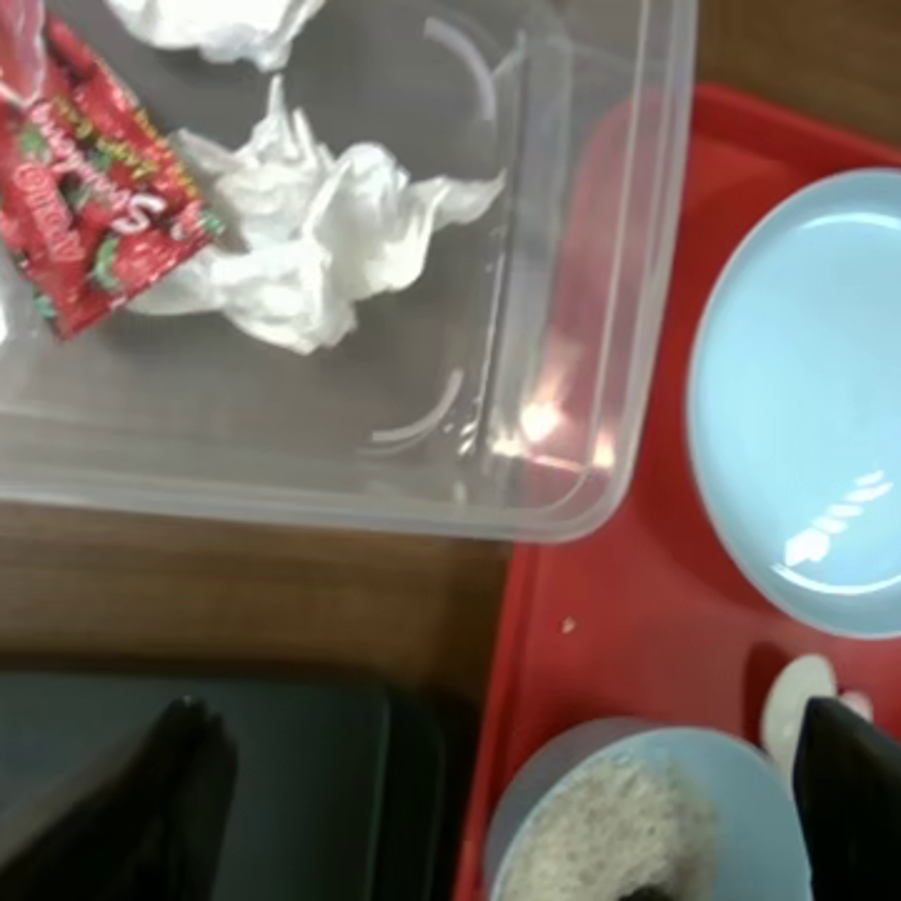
Input: Would the red wrapper appear on the right or left if this photo were shown mirrored?
Output: right
Input: If the pale blue plate located at (877, 359) were nudged toward the picture's centre line, which way would it travel, right or left?
Output: left
